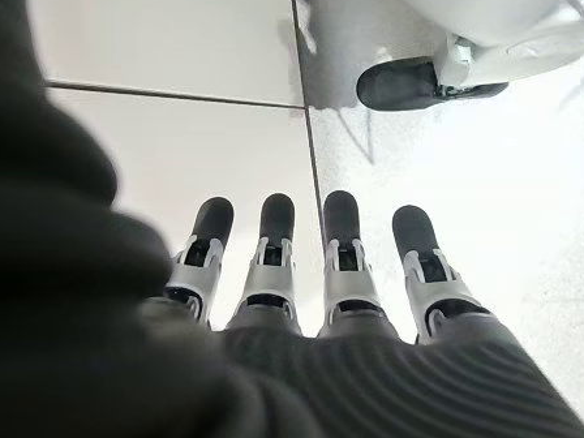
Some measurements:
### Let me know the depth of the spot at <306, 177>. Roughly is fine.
19 inches.

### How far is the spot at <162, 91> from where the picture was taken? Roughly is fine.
9 inches.

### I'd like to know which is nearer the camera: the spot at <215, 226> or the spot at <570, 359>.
The spot at <215, 226>.

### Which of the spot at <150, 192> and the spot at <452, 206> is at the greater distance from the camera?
The spot at <452, 206>.

